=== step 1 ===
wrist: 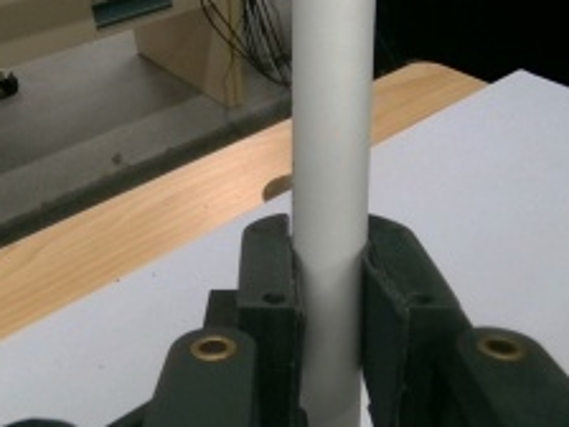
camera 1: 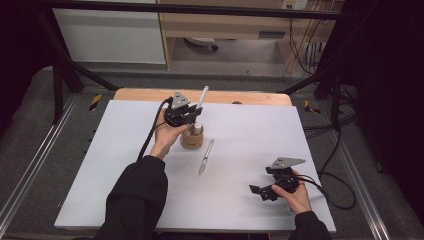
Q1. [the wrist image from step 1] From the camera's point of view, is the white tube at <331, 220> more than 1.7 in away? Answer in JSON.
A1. {"value": true}

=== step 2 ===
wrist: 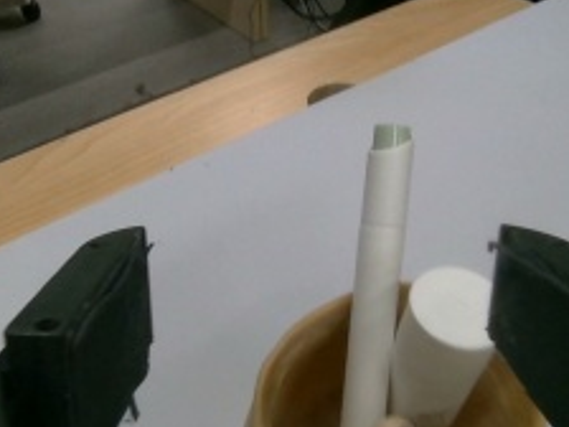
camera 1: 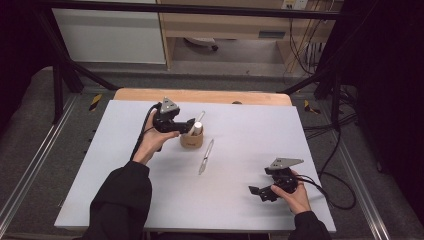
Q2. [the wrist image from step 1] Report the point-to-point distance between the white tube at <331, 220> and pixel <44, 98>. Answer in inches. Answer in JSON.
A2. {"value_in": 75.8}

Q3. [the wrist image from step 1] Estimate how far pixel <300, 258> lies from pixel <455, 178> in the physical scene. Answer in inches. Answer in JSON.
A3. {"value_in": 12.2}

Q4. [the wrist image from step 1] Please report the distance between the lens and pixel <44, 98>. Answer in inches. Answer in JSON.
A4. {"value_in": 70.8}

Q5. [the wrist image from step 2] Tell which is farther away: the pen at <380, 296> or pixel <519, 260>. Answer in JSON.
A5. {"value": "pen at <380, 296>"}

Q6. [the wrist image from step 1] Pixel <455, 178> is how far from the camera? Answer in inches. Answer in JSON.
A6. {"value_in": 15.0}

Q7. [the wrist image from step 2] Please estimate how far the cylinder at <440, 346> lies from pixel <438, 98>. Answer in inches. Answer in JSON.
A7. {"value_in": 10.9}

